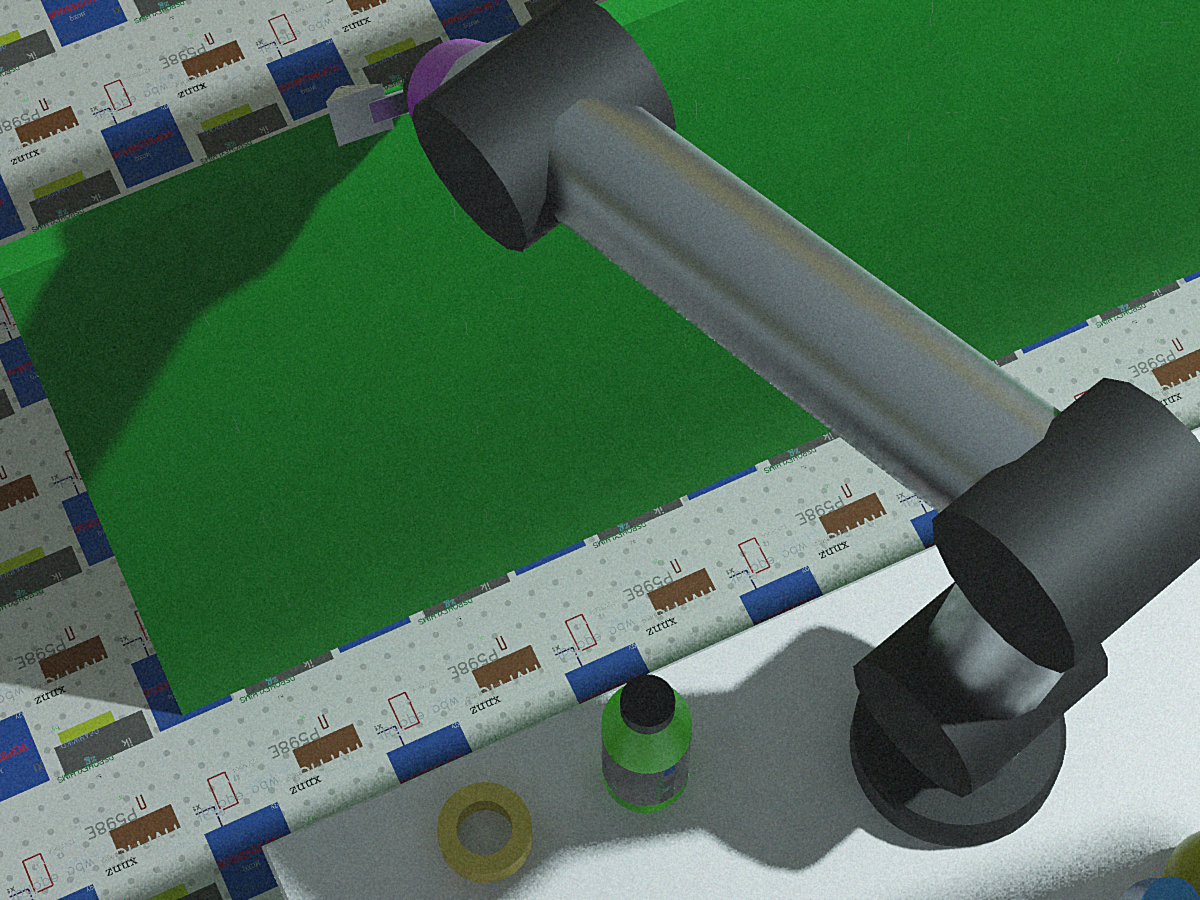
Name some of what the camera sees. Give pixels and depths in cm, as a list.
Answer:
- bottle (646,744): 161.6 cm

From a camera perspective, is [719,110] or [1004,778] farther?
[719,110]

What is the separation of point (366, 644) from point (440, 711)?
0.086 metres

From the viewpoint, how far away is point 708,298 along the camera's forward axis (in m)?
1.436

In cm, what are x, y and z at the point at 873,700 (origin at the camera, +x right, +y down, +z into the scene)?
(14.9, 13.6, 161.2)

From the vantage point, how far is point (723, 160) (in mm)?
1998

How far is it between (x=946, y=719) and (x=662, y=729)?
15.9cm

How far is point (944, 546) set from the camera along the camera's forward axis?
136.6cm

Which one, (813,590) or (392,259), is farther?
(813,590)

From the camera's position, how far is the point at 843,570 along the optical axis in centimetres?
249.8

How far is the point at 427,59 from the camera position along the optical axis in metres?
1.635

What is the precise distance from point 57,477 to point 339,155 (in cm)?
85.4

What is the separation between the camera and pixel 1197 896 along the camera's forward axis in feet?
5.144

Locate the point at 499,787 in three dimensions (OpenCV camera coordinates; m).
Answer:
(-0.057, 0.193, 1.696)

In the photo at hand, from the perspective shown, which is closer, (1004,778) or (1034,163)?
(1004,778)

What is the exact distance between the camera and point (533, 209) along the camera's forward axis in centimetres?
149.7

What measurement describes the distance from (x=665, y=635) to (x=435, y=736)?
0.209 m

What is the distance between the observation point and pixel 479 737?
96.11 inches
